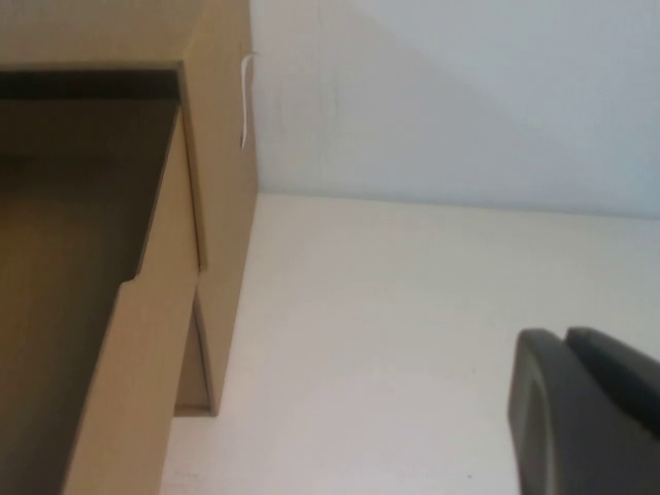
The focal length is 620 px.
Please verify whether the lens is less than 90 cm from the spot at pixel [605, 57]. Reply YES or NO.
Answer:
YES
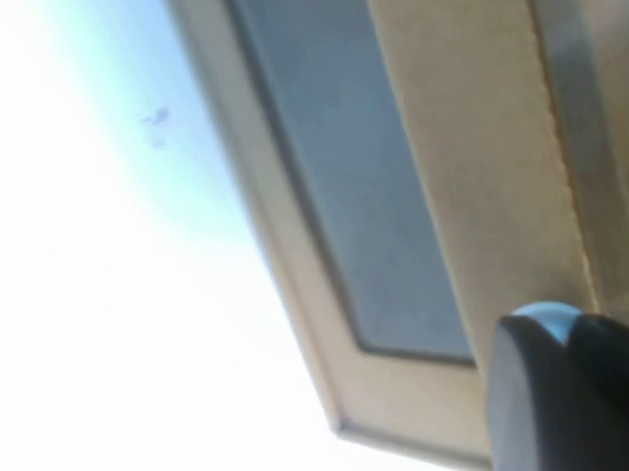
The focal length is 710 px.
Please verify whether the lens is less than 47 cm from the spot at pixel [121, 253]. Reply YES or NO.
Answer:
YES
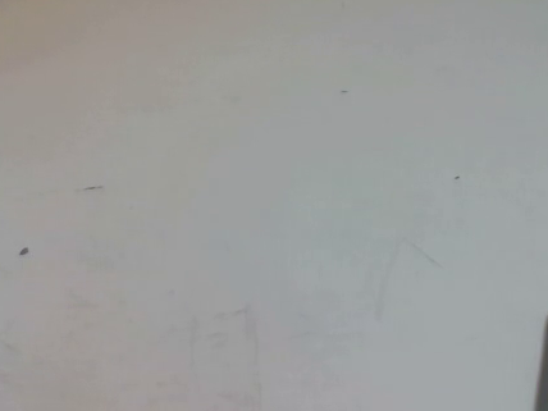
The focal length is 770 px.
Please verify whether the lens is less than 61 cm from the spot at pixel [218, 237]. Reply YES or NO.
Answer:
YES
